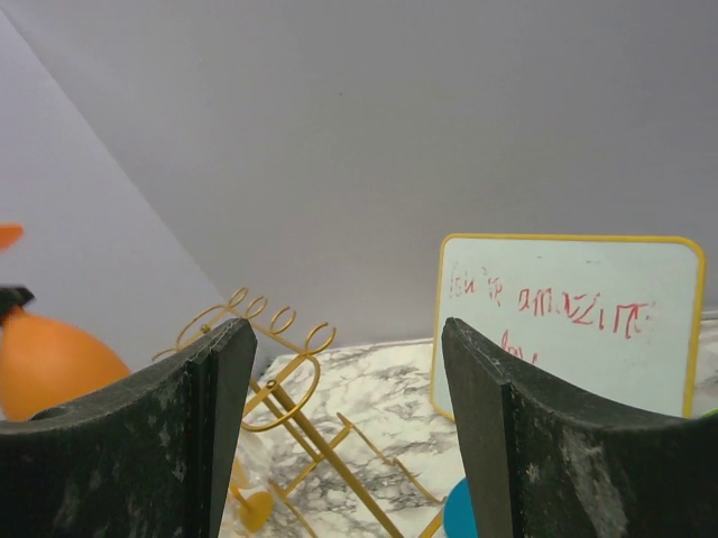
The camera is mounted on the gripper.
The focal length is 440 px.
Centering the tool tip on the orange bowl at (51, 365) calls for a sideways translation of 7.9 inches to the left.
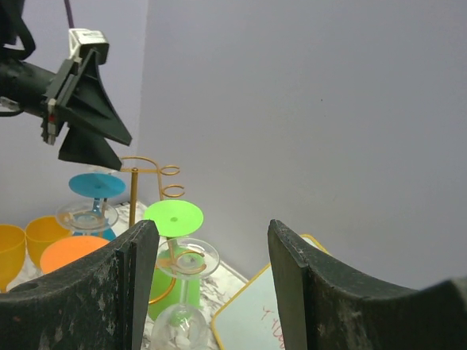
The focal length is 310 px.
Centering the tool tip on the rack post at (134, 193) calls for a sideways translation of 5.6 inches to the left.
